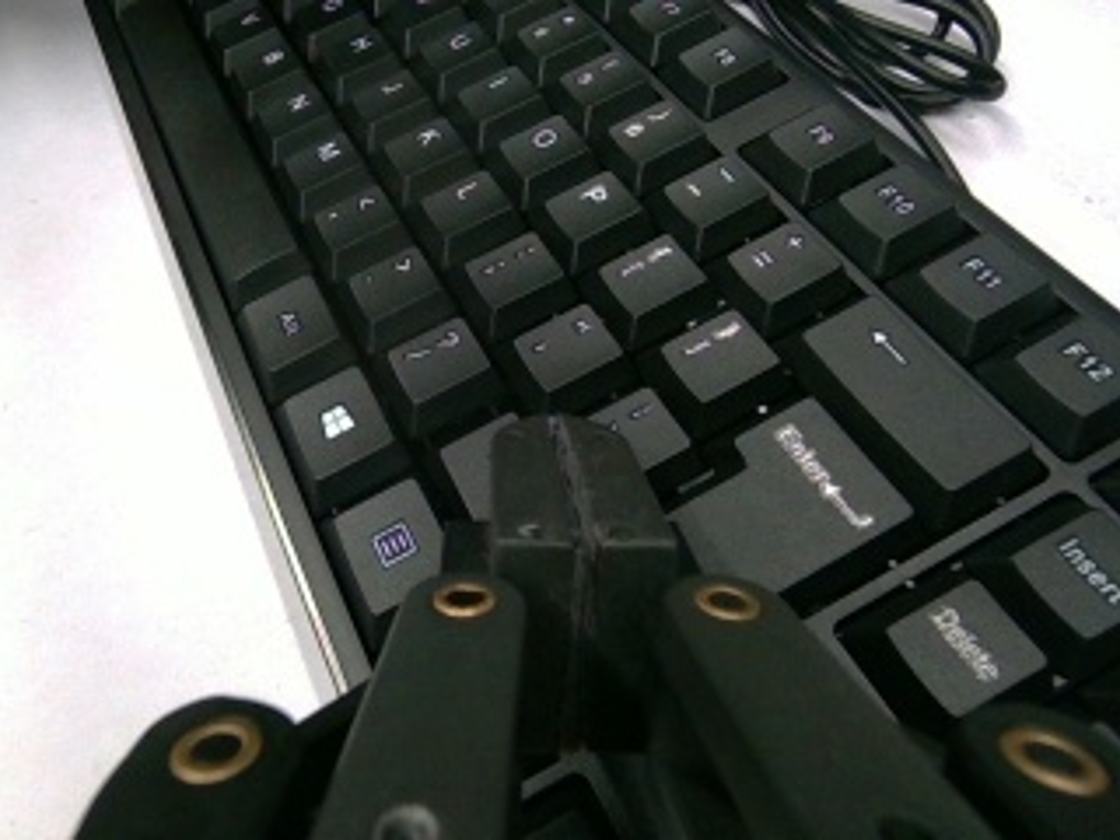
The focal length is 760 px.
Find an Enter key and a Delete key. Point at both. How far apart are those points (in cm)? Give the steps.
Enter key: pixel (803, 488), depth ~ 10.6 cm
Delete key: pixel (964, 642), depth ~ 9.3 cm
Gap across the image ~ 2.3 cm
Depth gap = 10.6 - 9.3 = 1.3 cm
Straight-line distance = sqrt(gap across the image**2 + depth gap**2) = sqrt(2.3**2 + 1.3**2) = 2.6 cm
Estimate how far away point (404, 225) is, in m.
0.15
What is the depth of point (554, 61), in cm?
15.9
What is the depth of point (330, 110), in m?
0.16
